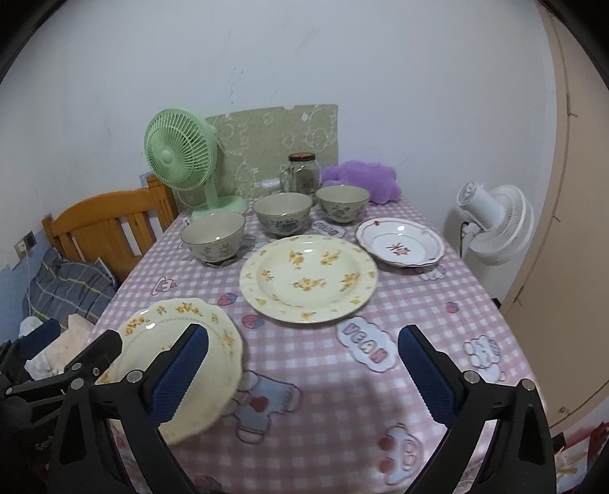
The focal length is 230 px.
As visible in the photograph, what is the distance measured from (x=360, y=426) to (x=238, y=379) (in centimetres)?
13.4

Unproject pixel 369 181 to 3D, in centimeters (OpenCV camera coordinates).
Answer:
(18.1, -21.5, 59.7)

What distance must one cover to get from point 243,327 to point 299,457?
0.19 metres

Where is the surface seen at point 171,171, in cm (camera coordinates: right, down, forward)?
(-30.6, -20.8, 45.6)

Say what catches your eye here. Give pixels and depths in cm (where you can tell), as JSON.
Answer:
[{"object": "green fan", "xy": [180, 160], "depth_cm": 43.6}, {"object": "purple cushion", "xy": [362, 180], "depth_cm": 59.9}, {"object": "glass jar", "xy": [302, 175]}, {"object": "white fan", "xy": [495, 224], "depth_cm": 54.3}, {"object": "round yellow-flowered plate", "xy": [308, 277], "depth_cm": 38.1}, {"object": "white pink-rimmed dish", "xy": [400, 245], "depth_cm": 44.3}]

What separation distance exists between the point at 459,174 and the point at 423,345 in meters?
0.84

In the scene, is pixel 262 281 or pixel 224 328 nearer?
pixel 224 328

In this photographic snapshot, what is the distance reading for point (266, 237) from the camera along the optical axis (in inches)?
19.99

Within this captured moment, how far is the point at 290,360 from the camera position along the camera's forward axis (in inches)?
10.38

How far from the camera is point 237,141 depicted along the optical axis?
2.031 ft

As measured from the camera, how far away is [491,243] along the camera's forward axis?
55.0 cm

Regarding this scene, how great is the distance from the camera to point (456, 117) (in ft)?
1.79

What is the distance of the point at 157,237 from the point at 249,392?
2.610ft

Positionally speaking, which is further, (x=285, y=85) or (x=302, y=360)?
(x=285, y=85)

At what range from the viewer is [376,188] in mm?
601

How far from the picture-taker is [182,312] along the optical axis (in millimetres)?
301

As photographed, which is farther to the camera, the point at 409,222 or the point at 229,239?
the point at 409,222

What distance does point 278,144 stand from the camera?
630 millimetres
